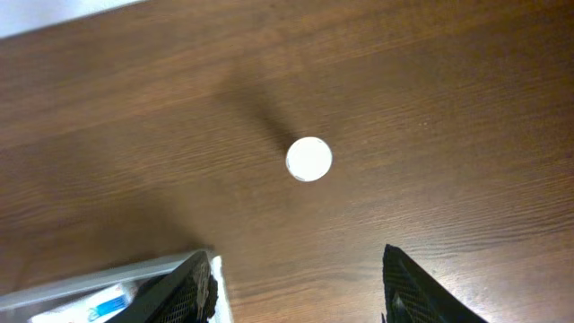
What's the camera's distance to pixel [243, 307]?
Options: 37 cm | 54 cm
37 cm
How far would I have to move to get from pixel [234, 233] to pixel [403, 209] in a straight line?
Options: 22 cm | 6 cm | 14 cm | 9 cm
22 cm
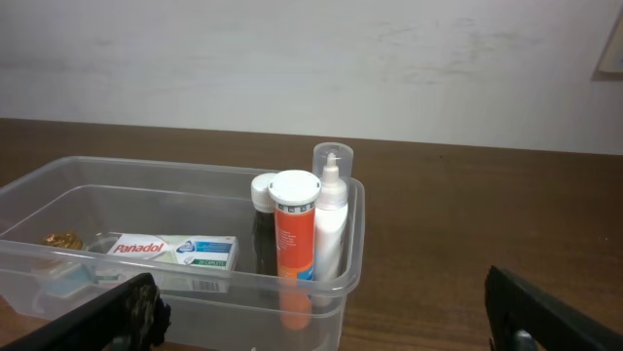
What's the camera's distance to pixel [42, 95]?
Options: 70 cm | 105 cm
70 cm
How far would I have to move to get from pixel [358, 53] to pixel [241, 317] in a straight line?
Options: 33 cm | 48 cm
48 cm
